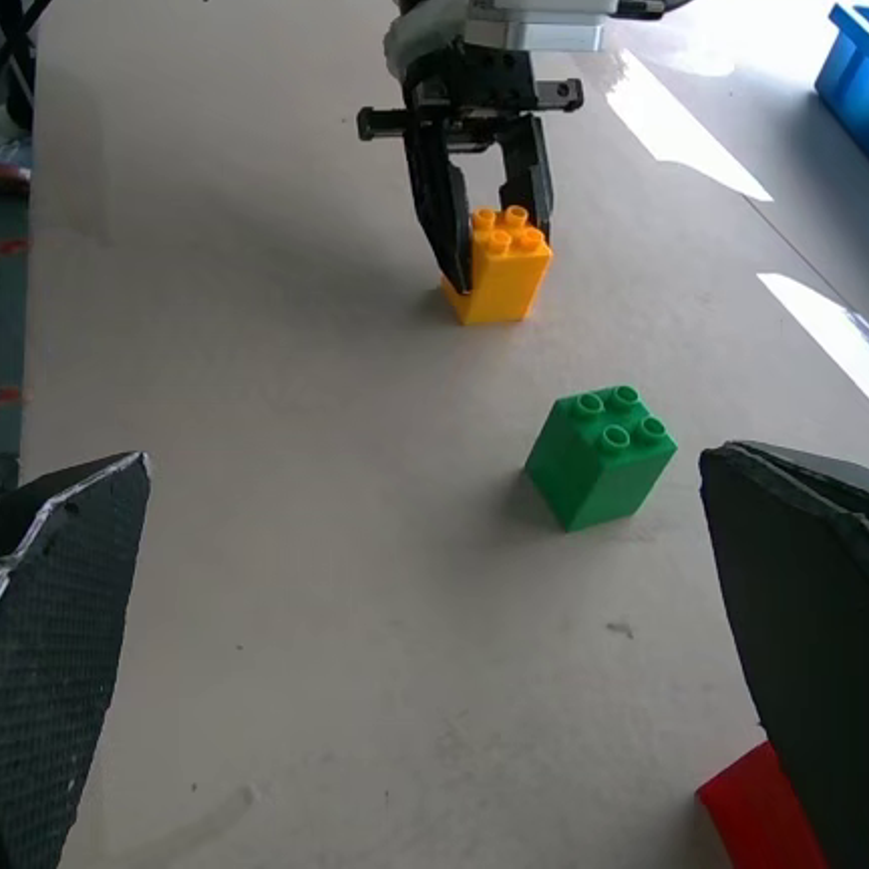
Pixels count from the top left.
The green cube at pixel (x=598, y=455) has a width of 5 cm.
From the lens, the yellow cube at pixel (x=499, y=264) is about 31 cm away.
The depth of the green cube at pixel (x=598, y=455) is 24 cm.
